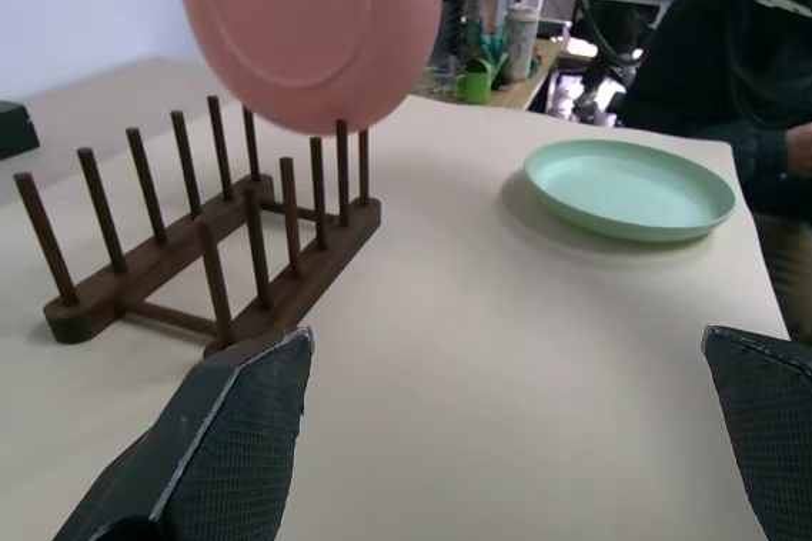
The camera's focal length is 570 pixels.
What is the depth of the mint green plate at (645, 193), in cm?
50.7
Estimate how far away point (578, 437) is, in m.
0.289
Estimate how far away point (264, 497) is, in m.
0.078
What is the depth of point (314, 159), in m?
0.357
